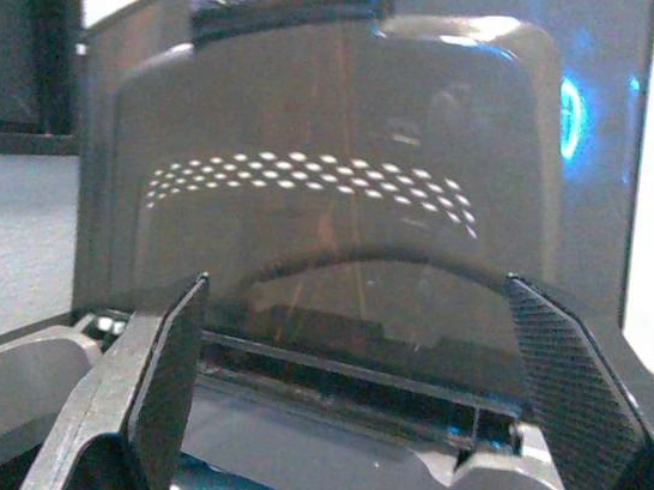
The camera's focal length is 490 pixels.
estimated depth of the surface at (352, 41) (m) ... 0.301
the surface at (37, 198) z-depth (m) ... 0.608
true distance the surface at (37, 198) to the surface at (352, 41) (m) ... 0.500
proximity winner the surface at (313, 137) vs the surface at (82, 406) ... surface at (82, 406)
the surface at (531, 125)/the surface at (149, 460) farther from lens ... surface at (531, 125)
